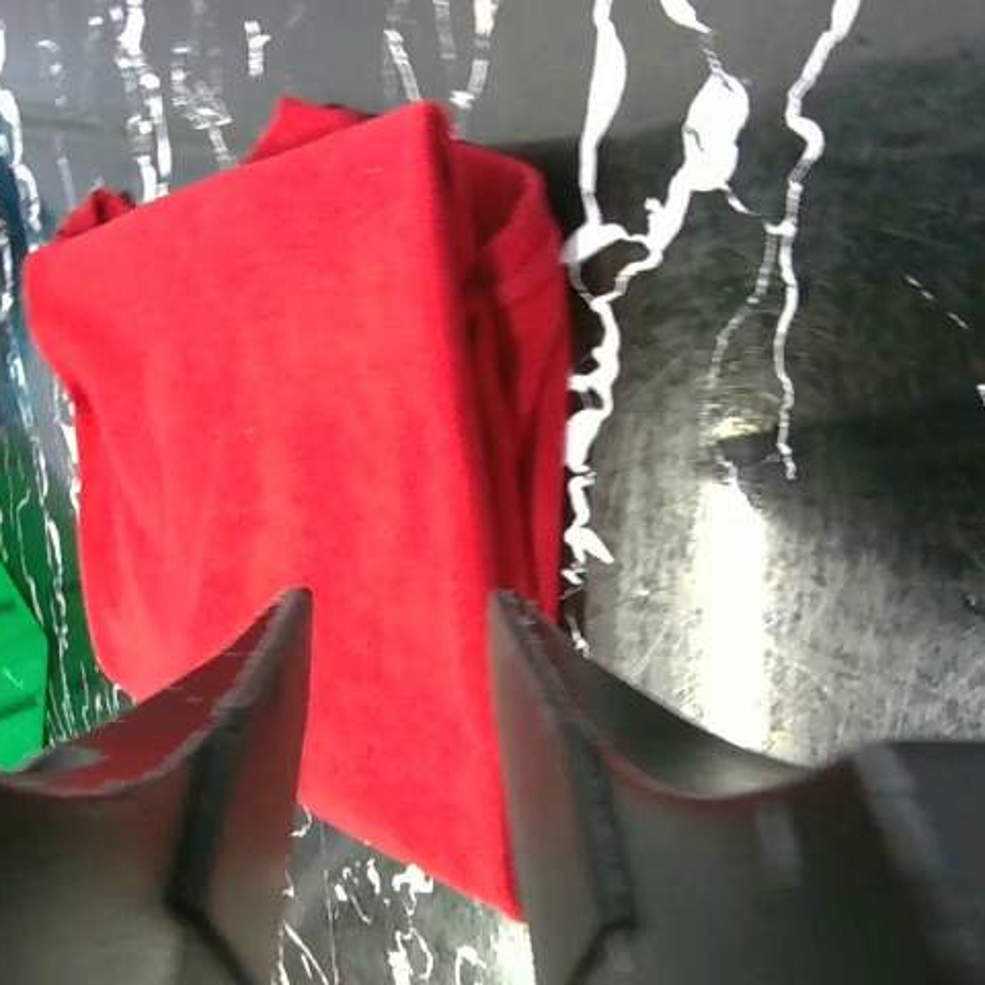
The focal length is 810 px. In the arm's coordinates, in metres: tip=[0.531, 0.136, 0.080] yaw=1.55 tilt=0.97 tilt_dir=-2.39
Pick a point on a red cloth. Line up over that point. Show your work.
Red cloth: at (306, 349)
Where the gripper would land: (606, 531)
Offset right in the picture ~ -0.083 m
Offset up in the picture ~ 0.043 m
Picture right, in the arm's axes = (cos(yaw), sin(yaw)) = (cos(1.55), sin(1.55)) = (0.021, 1.000)
Picture up, in the arm's axes = (-sin(yaw), cos(yaw)) = (-1.000, 0.021)
Move = offset right * picture right + offset up * picture up = -0.083 * (0.021, 1.000) + 0.043 * (-1.000, 0.021) = (-0.045, -0.082) m
New position = tip + move = (0.531, 0.136) + (-0.045, -0.082) = (0.486, 0.054) m
Length of the move = sqrt((-0.045)**2 + (-0.082)**2) = 0.094 m
Lined up already (within 0.02 m)? 0.094 >= 0.02, so no
